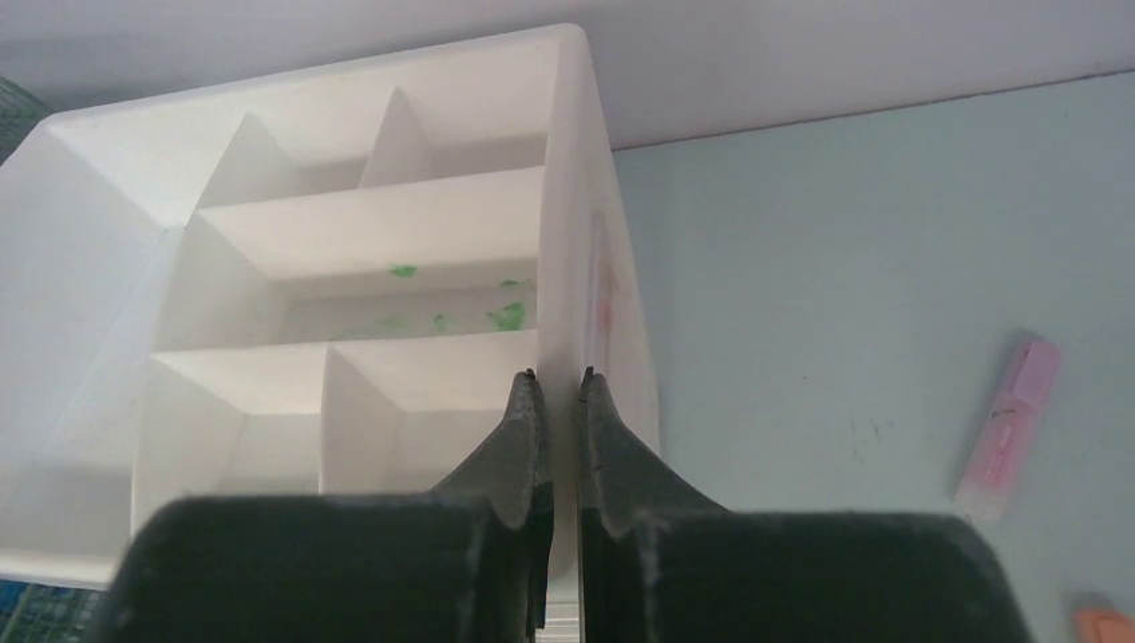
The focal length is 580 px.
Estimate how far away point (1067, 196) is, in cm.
39.5
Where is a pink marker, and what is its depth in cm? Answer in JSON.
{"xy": [987, 485], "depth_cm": 32.8}
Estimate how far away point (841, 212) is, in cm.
42.9
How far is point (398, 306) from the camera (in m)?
0.23
